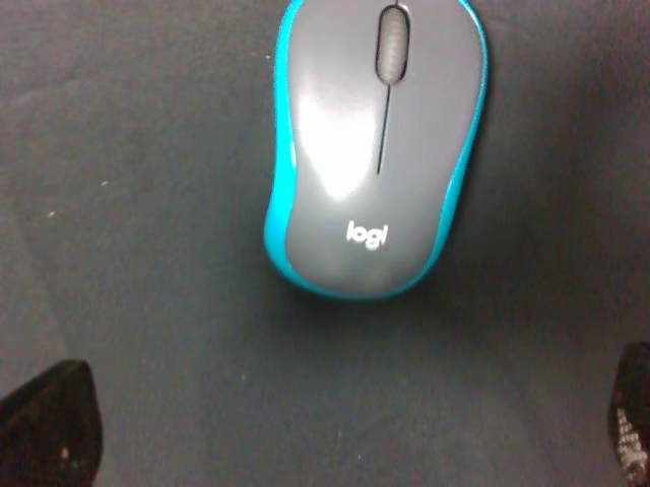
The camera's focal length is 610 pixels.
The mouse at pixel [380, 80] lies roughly 8.6 cm from the fingertips.
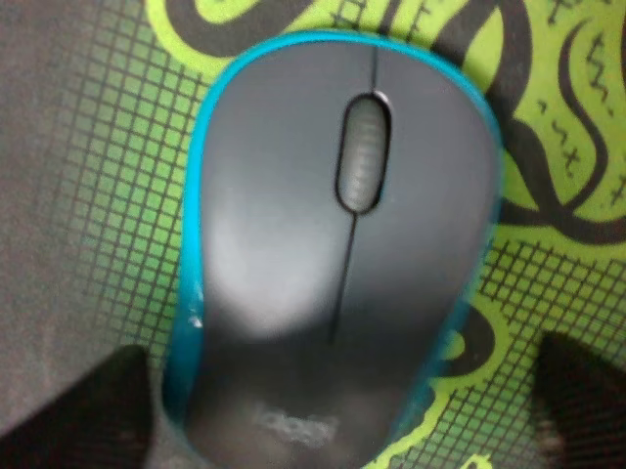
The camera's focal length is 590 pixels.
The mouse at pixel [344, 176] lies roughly 5.3 cm from the fingertips.
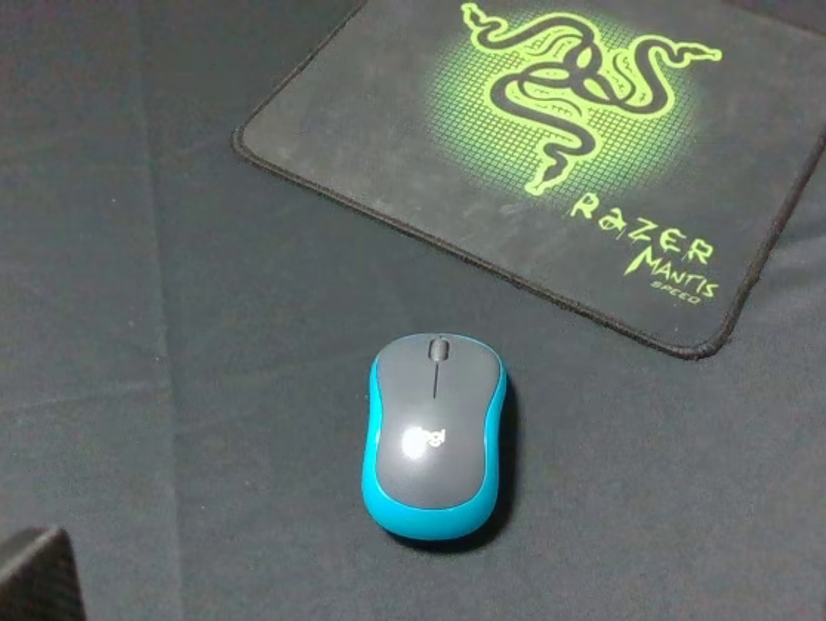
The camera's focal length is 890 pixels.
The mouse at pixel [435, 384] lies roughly 23.0 cm from the fingertips.
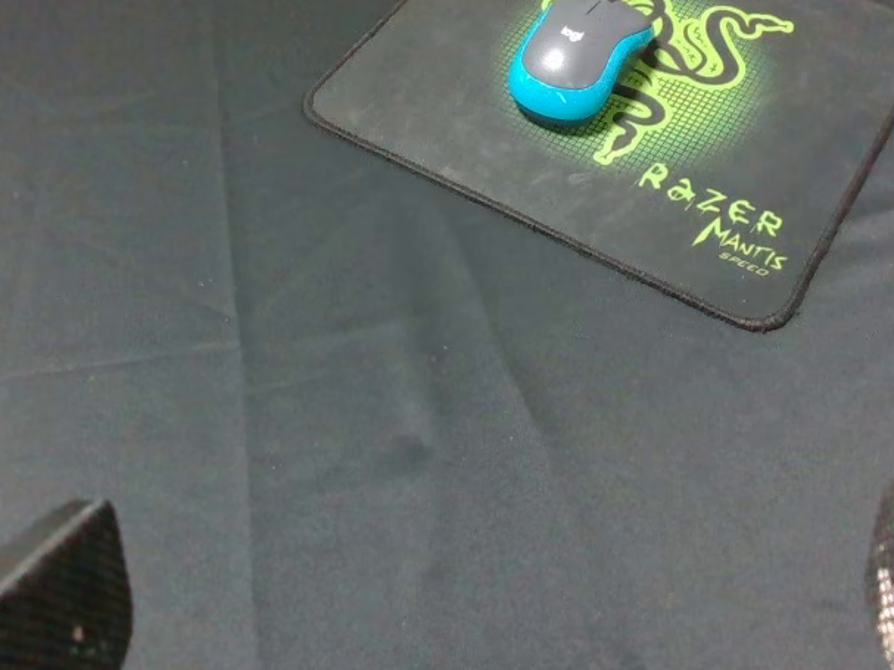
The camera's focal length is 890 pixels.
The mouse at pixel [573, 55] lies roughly 36.4 cm from the fingertips.
